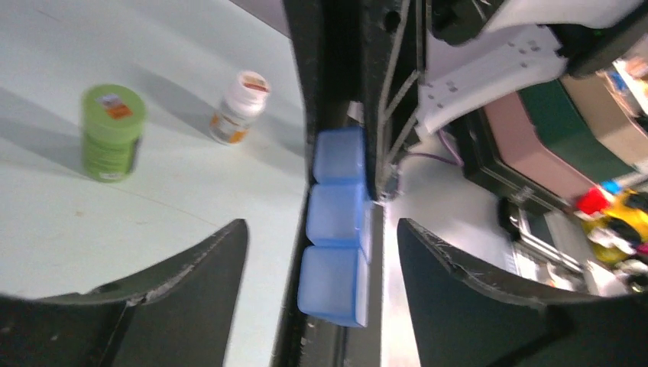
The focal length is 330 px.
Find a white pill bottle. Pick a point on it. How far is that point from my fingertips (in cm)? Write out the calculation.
Where the fingertips would meet: at (322, 226), depth ~ 14.9 cm
White pill bottle: at (241, 107), depth ~ 39.9 cm
Forward = object depth - fingertip depth = 39.9 - 14.9 = 25.0 cm
Right of the fingertips ~ -10.1 cm
Down from the fingertips ~ -11.2 cm
Total distance = sqrt(forward**2 + right**2 + down**2) = sqrt(25.0**2 + (-10.1)**2 + (-11.2)**2) = 29.2 cm
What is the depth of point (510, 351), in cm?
6.1
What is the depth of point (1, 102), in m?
0.337
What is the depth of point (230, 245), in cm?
12.1
